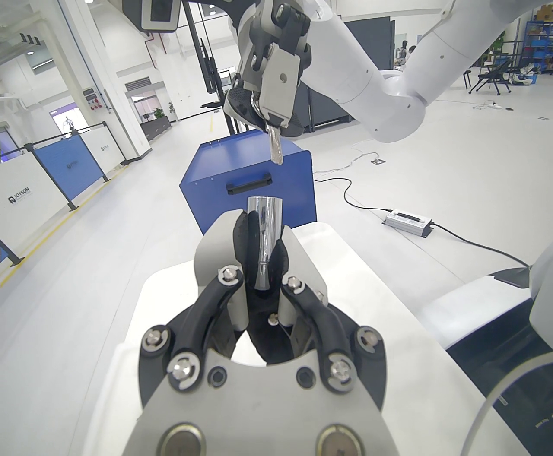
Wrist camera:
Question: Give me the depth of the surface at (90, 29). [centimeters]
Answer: It's about 379.7 cm away.

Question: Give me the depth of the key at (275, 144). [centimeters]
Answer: It's about 13.3 cm away.

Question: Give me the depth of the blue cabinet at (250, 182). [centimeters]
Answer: It's about 63.4 cm away.

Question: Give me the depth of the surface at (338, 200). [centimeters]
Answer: It's about 195.8 cm away.

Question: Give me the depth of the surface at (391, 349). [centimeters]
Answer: It's about 33.8 cm away.

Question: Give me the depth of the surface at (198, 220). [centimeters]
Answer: It's about 68.2 cm away.

